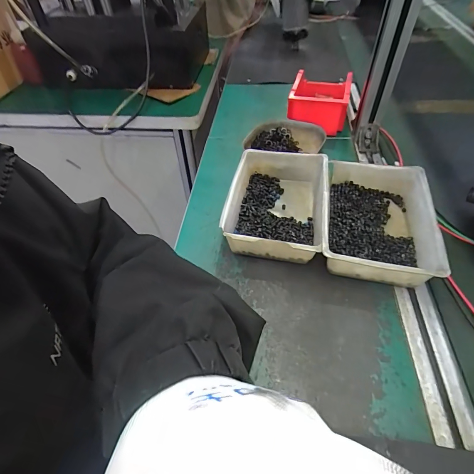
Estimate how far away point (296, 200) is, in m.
0.45
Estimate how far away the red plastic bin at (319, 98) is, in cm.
67.3
